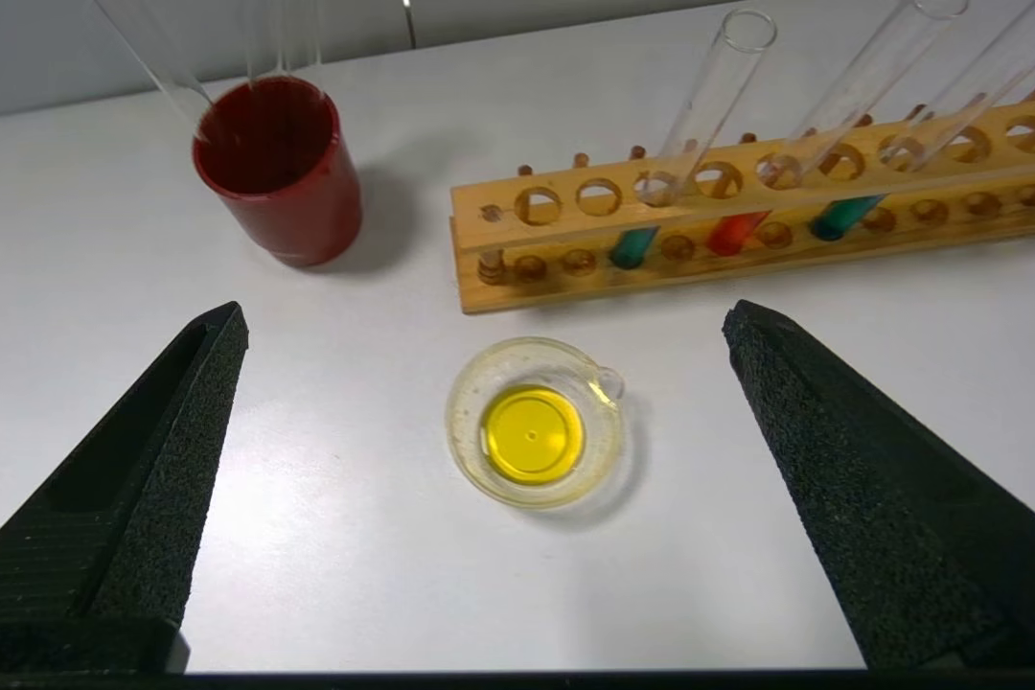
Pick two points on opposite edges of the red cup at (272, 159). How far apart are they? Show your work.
True span ≈ 11.1 cm
Edges: (249, 82), (305, 265)
Span in pixels = sqrt((305 - 249)^2 + (265 - 82)^2) = 191 px
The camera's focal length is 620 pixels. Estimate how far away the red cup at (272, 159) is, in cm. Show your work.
Distance = focal length * true span / span in pixels = 620 * 11.1 / 191 = 36.0 cm
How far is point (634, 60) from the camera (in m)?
0.443
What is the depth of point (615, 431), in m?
0.351
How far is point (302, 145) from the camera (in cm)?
37.9
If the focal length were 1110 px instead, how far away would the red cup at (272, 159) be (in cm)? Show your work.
Distance = focal length * true span / span in pixels = 1110 * 11.1 / 191 = 64.5 cm
